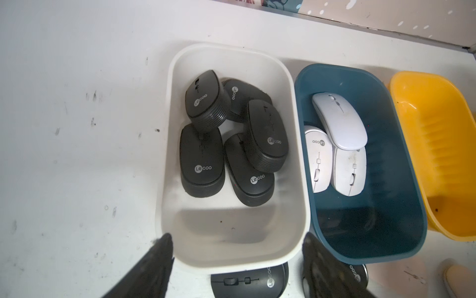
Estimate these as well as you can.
<question>Need to move the gripper away from the blue bin located at [373, 226] — which way sideways should it go?</question>
<answer>left</answer>
<question>Can you tell me if the blue bin located at [373, 226] is right or left of the white plastic bin located at [231, 232] in this shot?</question>
<answer>right</answer>
<question>Is advancing the gripper 6 cm enough to take its fingertips past the blue bin located at [373, 226]? (Y/N)</question>
<answer>N</answer>
